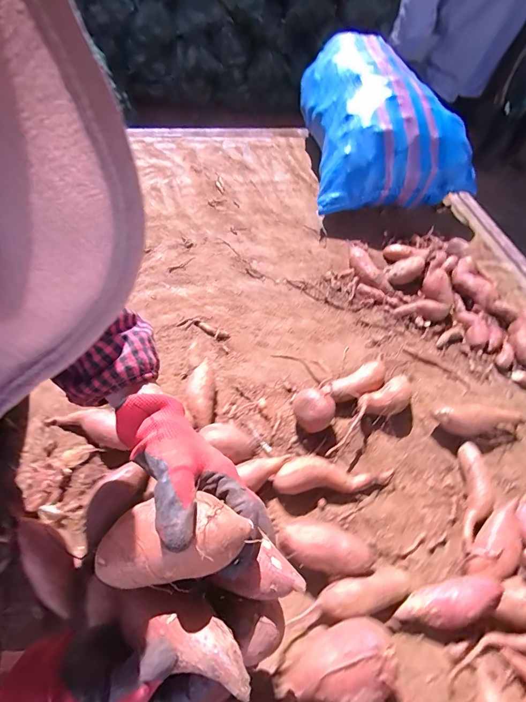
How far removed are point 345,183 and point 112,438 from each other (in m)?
0.83

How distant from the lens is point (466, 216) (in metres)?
1.07

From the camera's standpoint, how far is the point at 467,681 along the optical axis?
0.44 metres

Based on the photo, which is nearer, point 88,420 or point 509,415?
point 88,420

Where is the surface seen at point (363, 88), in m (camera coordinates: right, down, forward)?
(0.272, -0.711, 0.938)

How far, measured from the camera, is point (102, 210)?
0.364ft

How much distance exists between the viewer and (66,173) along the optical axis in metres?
0.10

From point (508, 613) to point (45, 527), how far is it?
631 millimetres

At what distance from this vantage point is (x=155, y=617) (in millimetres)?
263

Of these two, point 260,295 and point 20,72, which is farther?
point 260,295

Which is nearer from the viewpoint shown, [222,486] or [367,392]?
[222,486]

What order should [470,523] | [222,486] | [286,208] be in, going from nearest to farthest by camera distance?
[222,486]
[470,523]
[286,208]

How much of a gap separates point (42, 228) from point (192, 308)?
0.65 meters

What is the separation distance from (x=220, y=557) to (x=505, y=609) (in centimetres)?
45.0

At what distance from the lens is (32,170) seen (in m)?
0.10

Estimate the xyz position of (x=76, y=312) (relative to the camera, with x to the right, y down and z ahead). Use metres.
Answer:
(-0.080, -0.016, 0.147)

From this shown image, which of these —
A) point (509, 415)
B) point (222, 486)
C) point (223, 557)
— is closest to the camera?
point (223, 557)

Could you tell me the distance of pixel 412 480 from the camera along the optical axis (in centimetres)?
57.4

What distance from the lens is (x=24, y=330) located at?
152mm

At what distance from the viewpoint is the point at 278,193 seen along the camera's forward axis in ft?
3.44

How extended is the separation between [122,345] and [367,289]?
61.1cm

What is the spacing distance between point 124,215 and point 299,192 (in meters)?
1.05

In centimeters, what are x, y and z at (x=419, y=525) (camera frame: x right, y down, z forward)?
(24.4, 27.3, 54.0)
